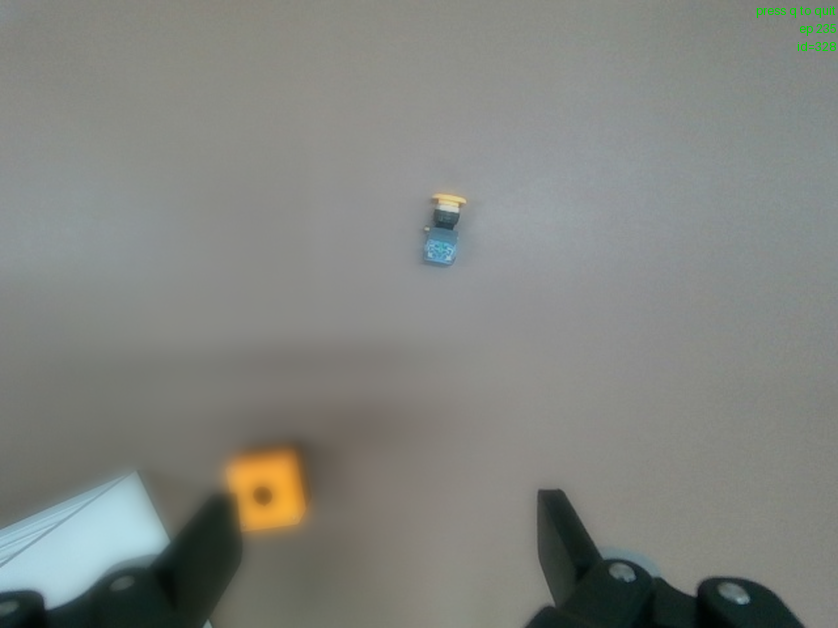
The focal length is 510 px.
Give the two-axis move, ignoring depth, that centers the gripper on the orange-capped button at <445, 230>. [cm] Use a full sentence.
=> In the plane normal to the approach direction, the tool must move to align with the orange-capped button at <445, 230> by 4.1 cm to the right and 10.7 cm up.
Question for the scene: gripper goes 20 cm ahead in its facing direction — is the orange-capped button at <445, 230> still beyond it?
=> Yes.
